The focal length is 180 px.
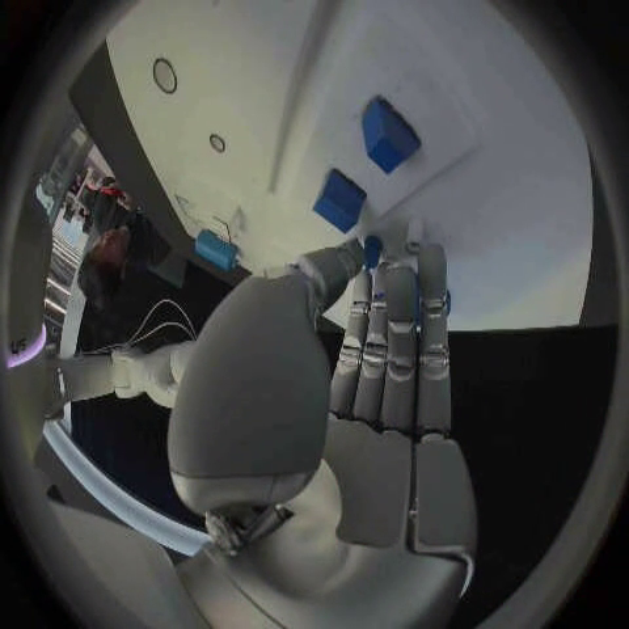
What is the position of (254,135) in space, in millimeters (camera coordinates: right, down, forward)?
(-33, -78, 75)

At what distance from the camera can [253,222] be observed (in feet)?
0.54

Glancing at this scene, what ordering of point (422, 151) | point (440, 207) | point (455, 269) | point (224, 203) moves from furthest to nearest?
point (224, 203) > point (455, 269) > point (440, 207) > point (422, 151)

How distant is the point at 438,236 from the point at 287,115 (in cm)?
9.7

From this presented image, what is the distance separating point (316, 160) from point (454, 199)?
0.07 metres

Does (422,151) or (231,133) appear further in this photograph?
(231,133)

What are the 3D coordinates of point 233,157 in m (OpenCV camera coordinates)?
(-0.054, -0.083, 0.093)

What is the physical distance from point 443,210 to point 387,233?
0.127 ft

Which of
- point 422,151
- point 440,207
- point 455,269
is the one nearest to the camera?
point 422,151

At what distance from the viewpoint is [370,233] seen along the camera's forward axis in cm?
11.0

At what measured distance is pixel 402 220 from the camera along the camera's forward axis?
0.297 feet

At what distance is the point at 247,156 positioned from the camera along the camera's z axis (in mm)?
89

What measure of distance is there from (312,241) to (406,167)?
0.330 ft

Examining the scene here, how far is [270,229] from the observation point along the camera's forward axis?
164mm

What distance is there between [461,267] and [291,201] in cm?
12.7

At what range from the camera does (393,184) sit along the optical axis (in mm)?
71

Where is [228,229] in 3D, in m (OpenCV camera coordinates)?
(-0.088, -0.068, 0.158)

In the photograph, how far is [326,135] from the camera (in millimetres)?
66

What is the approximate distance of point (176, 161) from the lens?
107 mm

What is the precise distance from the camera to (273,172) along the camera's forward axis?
0.315 feet

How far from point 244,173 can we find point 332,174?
68 mm

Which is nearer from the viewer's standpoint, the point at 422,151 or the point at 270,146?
the point at 422,151

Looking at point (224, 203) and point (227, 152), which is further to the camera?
point (224, 203)
